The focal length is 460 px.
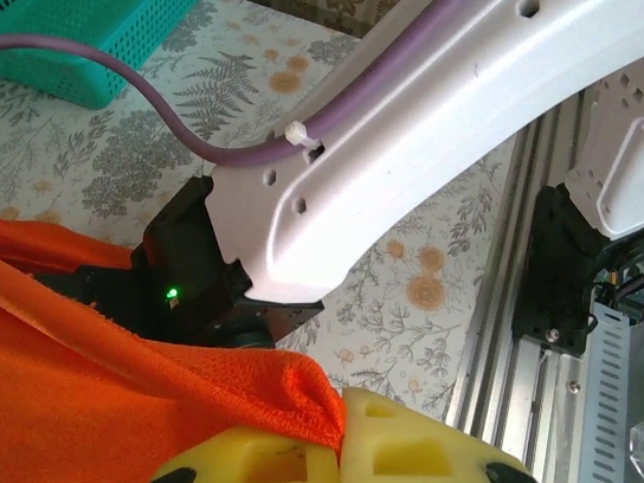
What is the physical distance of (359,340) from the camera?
438 millimetres

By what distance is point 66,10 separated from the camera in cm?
62.8

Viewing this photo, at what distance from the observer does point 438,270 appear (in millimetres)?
483

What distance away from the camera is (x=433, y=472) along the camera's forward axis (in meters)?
0.068

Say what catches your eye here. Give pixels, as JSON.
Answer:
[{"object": "t-shirt", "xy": [68, 352]}]

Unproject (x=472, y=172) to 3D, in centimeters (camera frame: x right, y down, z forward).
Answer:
(18.3, -8.4, 55.5)

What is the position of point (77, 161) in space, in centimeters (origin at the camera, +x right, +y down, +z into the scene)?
(-27.1, -8.9, 51.4)

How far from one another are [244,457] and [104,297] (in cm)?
17.1

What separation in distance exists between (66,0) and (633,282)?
0.798 m

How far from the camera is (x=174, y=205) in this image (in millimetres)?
215

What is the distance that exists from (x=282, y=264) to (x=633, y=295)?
1.526 ft

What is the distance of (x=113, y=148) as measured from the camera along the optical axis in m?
0.527

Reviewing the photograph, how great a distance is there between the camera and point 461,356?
0.438 m

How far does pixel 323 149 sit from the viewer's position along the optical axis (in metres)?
0.164

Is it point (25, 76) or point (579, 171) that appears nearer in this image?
point (579, 171)

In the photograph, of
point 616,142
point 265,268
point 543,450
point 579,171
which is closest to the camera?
point 265,268

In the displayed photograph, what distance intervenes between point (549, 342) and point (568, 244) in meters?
0.097

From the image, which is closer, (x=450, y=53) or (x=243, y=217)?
(x=450, y=53)
